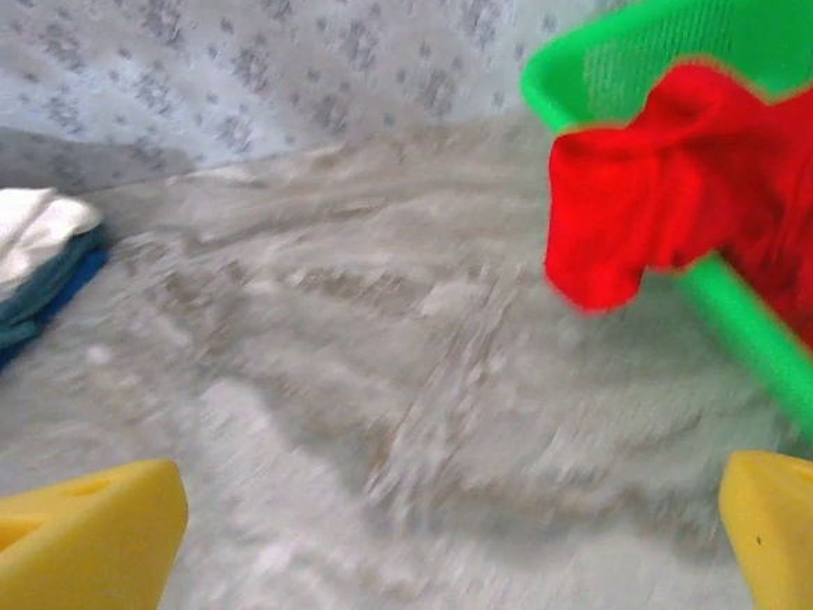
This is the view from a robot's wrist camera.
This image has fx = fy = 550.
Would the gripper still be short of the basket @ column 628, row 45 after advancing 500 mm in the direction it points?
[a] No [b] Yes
[a] No
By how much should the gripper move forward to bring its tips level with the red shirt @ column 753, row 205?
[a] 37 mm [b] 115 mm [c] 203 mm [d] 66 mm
[c] 203 mm
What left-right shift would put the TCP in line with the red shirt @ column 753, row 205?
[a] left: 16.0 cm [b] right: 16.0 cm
[b] right: 16.0 cm
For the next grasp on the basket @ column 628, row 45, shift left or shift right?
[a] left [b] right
[b] right
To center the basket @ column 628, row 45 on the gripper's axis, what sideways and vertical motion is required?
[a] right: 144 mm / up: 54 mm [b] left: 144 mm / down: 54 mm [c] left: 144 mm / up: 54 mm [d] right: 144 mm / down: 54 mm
[a] right: 144 mm / up: 54 mm
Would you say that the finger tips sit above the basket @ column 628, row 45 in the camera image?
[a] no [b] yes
[a] no
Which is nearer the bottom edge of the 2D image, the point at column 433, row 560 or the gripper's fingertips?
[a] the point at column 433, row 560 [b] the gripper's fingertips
[a] the point at column 433, row 560
